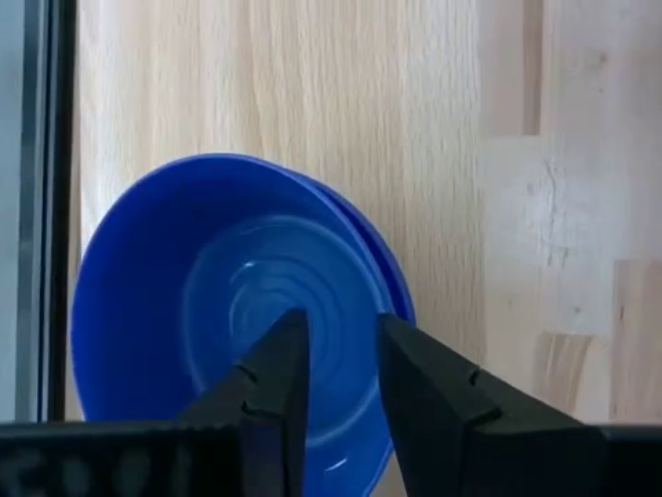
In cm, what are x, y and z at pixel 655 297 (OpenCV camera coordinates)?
(19.8, 3.0, 28.1)

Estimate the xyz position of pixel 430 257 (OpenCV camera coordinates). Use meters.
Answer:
(0.038, 0.004, 0.175)

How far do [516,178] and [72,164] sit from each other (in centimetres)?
38.9

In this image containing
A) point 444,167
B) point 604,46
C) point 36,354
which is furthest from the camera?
point 36,354

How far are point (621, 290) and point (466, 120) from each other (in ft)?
0.615

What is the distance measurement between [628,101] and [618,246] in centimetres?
9.0

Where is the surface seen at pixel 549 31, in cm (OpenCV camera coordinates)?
(14.2, -14.2, 30.0)

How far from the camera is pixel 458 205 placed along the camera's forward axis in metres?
0.173

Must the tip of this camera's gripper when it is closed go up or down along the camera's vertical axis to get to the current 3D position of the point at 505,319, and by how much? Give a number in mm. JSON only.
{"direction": "down", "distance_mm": 27}

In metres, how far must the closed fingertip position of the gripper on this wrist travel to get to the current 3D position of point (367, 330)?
0.051

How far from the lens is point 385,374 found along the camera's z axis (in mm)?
96

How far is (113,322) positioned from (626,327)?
0.959 feet

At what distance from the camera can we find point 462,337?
17.1 centimetres

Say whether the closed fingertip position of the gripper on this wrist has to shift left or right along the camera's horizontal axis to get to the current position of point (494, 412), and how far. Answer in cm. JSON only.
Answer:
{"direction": "right", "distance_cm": 1.9}

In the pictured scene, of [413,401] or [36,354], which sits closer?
[413,401]

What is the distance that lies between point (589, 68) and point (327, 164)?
0.212 m

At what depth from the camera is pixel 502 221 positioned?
1.005ft

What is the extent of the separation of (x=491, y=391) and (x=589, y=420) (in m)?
0.276

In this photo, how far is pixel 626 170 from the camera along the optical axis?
0.286 metres

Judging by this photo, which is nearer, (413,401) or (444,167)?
(413,401)

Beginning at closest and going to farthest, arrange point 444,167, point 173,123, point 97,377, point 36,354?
1. point 97,377
2. point 444,167
3. point 173,123
4. point 36,354

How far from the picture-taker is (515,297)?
303 millimetres

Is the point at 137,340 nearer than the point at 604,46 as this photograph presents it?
Yes

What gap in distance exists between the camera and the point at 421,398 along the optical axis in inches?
2.99

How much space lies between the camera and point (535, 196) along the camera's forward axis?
0.987ft

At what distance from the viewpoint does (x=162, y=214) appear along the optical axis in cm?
15.7

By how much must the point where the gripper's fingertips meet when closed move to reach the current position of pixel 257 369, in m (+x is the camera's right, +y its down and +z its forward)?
(-0.016, 0.000, -0.037)
